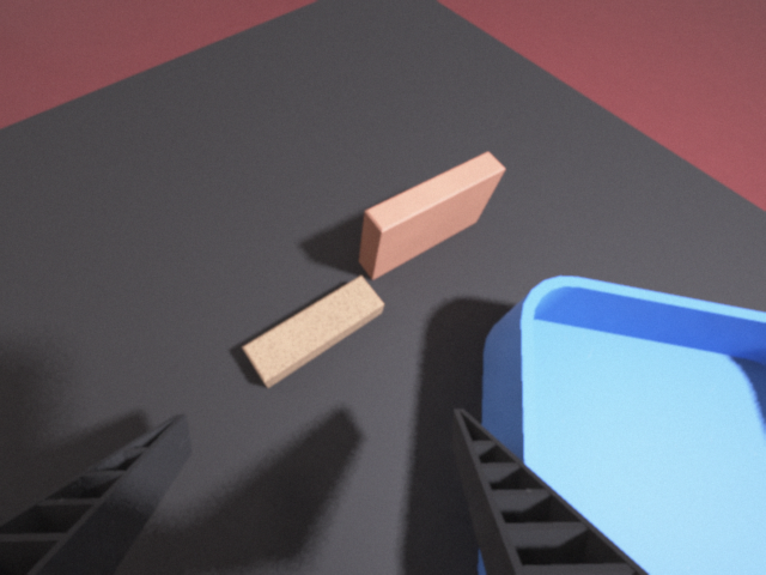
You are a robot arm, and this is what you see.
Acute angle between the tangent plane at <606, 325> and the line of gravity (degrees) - 0 deg
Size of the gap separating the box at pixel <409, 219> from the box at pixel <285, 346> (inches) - 0.3 inches
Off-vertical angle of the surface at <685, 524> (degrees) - 90 deg
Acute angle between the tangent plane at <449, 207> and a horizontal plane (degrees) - 90 deg
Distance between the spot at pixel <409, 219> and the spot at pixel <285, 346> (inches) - 2.8 inches
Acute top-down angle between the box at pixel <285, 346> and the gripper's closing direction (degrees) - 36 deg
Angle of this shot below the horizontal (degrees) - 63 deg
